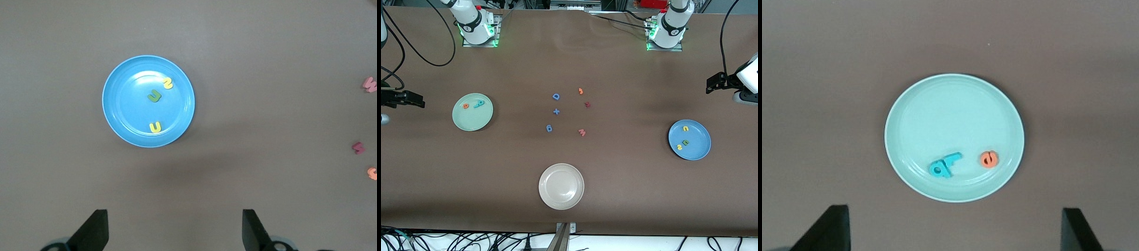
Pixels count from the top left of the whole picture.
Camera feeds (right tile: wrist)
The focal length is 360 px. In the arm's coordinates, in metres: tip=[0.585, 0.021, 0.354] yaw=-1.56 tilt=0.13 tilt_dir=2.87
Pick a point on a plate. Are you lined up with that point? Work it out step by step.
Plate: pixel (944, 116)
Where the gripper would land: (981, 67)
Offset right in the picture ≈ -0.055 m
Offset up in the picture ≈ -0.072 m
Picture right, in the arm's axes = (cos(yaw), sin(yaw)) = (cos(-1.56), sin(-1.56)) = (0.011, -1.000)
Picture up, in the arm's axes = (-sin(yaw), cos(yaw)) = (1.000, 0.011)
Move = offset right × picture right + offset up × picture up = -0.055 × (0.011, -1.000) + (-0.072) × (1.000, 0.011) = (-0.073, 0.054) m
Target = tip + move = (0.585, 0.021) + (-0.073, 0.054) = (0.512, 0.075) m
Distance to move = √((-0.073)² + 0.054²) = 0.091 m
Lined up (within 0.02 m)? 0.091 ≥ 0.02, so no
